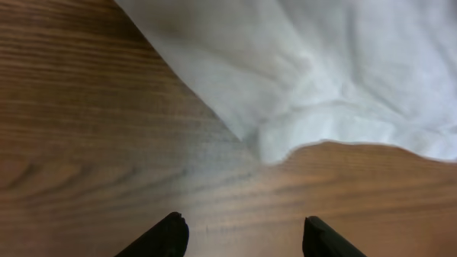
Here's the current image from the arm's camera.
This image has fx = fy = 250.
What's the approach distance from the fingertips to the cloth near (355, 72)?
8.7 cm
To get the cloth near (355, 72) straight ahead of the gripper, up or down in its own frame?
up
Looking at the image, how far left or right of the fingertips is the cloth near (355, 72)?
7.0 cm to the right
